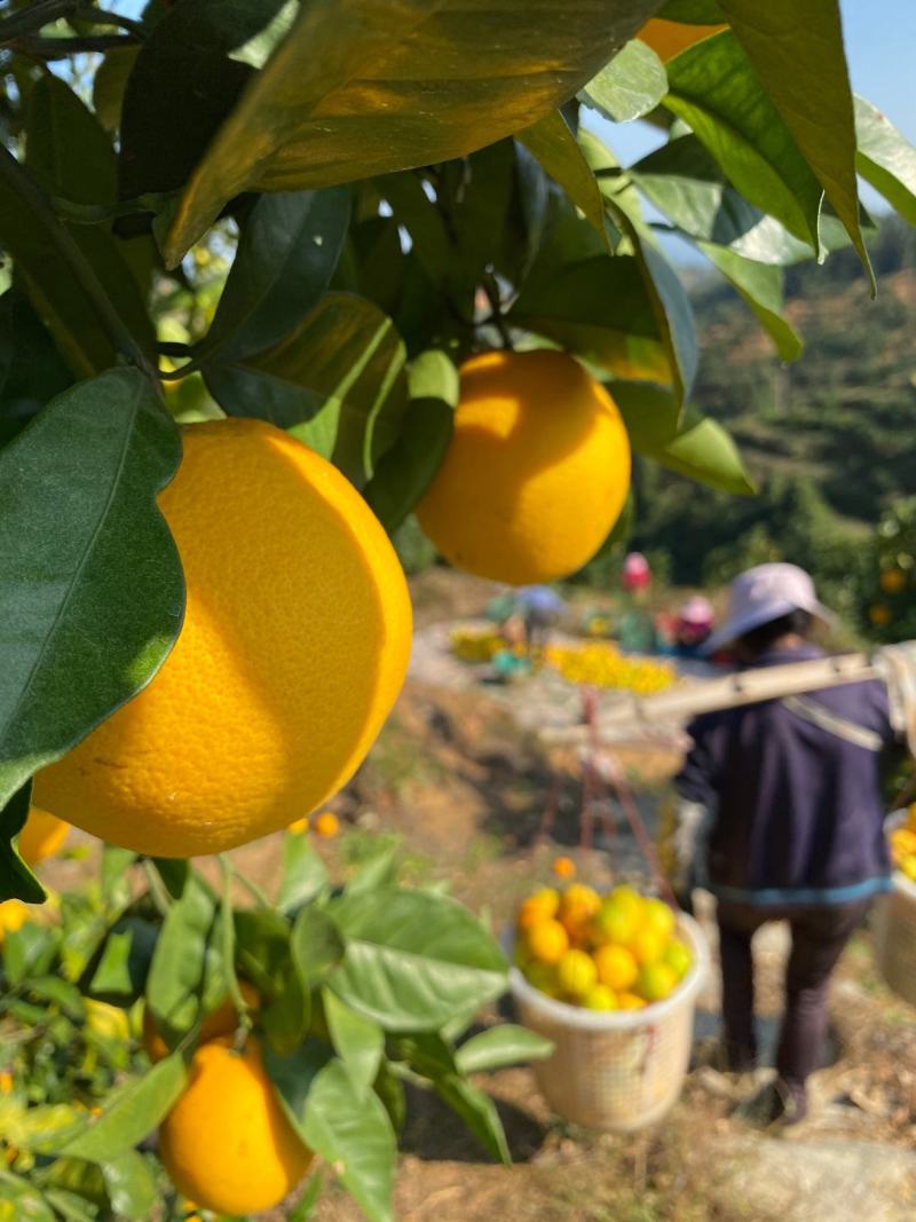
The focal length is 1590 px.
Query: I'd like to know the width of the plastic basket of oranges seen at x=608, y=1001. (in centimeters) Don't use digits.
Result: fifty centimetres
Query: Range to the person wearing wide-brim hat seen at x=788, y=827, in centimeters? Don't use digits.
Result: four hundred nineteen centimetres
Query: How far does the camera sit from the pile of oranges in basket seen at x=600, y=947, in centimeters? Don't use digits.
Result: four hundred thirty-six centimetres
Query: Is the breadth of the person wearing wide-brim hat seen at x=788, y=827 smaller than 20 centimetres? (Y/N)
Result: N
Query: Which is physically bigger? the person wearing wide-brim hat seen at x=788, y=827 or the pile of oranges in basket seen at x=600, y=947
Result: the person wearing wide-brim hat
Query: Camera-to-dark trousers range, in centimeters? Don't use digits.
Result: four hundred thirty-eight centimetres
